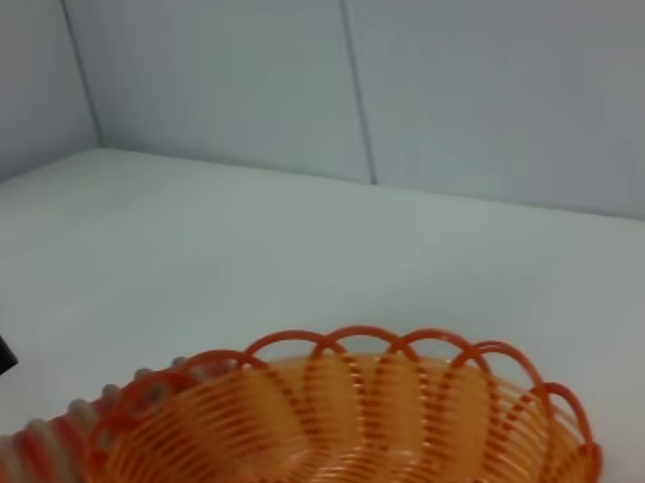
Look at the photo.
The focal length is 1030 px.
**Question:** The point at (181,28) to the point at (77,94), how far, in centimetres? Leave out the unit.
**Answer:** 22.8

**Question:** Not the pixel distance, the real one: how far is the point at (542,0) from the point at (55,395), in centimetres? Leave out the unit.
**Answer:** 35.1

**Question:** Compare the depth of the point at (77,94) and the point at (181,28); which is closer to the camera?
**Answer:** point at (181,28)

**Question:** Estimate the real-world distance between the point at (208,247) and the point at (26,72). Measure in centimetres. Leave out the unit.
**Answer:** 39.4

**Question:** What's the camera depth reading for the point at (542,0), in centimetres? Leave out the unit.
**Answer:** 59.3

